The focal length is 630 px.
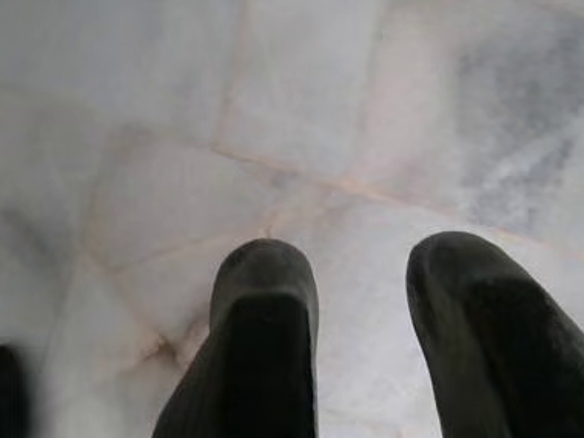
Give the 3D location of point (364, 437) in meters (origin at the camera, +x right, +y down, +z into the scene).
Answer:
(0.076, 0.228, 0.641)

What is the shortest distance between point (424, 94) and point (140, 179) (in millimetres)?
316

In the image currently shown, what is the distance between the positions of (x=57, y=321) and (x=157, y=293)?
0.113m

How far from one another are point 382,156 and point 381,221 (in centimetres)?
6.9

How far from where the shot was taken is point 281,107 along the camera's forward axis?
670mm

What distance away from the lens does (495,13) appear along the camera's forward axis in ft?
2.211

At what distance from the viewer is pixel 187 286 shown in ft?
2.157

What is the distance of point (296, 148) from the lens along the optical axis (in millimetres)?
667

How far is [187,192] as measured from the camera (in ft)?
2.181

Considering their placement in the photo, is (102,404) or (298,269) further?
(102,404)

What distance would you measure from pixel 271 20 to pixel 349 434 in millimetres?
446

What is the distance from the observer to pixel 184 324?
655 millimetres

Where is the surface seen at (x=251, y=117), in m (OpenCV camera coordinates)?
(-0.043, -0.107, 0.669)

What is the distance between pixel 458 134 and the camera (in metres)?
0.666

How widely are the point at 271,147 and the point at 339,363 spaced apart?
0.784 ft

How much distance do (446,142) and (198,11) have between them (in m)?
0.302

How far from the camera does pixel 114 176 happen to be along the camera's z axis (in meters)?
0.668

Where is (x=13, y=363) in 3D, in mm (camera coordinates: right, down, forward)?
(-268, 139, 588)

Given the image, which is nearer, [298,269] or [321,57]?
[298,269]

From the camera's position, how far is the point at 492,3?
0.675 m
